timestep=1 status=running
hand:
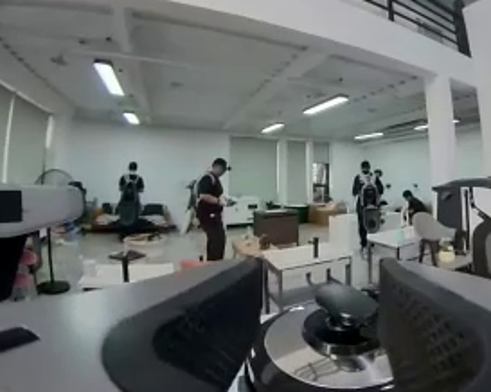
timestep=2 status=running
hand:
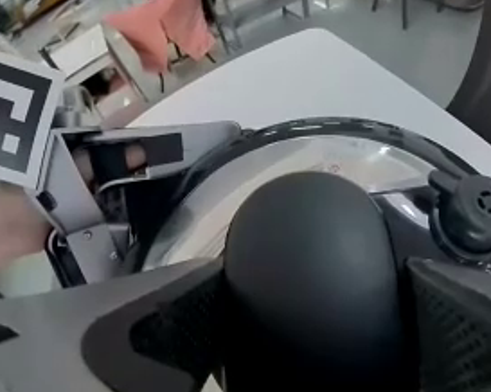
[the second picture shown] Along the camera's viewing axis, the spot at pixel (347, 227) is 0.10 m out.
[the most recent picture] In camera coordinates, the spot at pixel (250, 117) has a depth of 0.48 m.
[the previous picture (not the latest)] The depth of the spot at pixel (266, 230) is 4.93 m.
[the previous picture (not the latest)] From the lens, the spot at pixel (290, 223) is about 5.11 m away.
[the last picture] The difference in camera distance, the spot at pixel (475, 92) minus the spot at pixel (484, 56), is 0.07 m.
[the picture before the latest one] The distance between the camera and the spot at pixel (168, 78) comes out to 3.80 m.
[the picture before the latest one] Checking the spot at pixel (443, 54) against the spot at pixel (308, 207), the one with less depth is the spot at pixel (443, 54).
